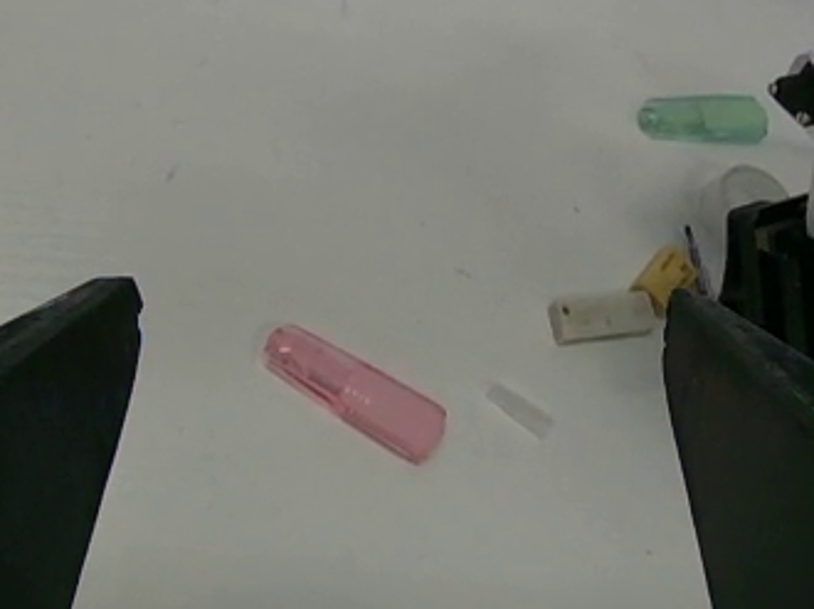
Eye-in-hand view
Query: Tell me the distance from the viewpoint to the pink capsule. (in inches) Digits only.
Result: 16.1
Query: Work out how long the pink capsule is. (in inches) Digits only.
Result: 3.4
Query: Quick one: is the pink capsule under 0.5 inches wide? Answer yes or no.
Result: no
